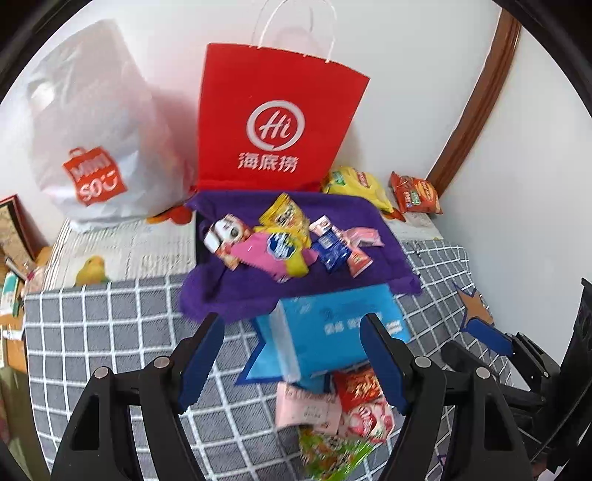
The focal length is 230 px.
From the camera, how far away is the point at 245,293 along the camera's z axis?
0.932ft

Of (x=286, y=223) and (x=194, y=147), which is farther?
(x=194, y=147)

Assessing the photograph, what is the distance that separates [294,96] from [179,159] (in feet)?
0.667

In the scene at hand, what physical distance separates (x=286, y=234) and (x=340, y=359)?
6.14 inches

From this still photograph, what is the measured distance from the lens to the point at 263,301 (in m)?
0.250

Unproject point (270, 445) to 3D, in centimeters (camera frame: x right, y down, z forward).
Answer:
(-2.2, 20.0, 17.9)

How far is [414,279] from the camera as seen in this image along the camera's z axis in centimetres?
34.4

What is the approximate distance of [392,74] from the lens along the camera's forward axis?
0.342 m

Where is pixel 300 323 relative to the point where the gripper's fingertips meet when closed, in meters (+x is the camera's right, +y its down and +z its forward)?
(0.009, 0.032, 0.092)

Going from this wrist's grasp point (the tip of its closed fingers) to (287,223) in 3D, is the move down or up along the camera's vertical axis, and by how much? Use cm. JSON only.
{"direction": "up", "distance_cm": 8.5}

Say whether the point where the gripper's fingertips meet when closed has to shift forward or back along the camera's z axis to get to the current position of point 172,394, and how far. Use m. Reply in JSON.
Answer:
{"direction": "back", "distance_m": 0.073}

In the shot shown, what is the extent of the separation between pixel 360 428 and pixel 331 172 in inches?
17.74

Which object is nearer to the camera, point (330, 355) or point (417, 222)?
point (330, 355)

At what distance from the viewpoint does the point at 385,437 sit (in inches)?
7.54

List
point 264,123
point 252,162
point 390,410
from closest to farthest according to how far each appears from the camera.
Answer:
1. point 390,410
2. point 264,123
3. point 252,162

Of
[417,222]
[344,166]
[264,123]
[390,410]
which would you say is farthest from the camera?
[417,222]

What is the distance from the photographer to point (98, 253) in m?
0.256

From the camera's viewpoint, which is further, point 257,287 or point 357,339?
point 257,287

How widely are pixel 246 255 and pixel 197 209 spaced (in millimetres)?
124

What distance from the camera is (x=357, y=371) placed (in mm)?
248

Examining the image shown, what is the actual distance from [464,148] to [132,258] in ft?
2.817

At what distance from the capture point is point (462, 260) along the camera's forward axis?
50.2 cm

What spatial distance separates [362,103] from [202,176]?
0.368 metres

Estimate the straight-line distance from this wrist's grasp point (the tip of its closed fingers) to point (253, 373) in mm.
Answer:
144

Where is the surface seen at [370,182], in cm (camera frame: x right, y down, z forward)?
(18.4, -17.5, 49.0)

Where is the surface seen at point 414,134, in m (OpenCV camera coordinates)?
(0.334, -0.332, 0.489)

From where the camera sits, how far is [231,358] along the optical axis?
0.234 m
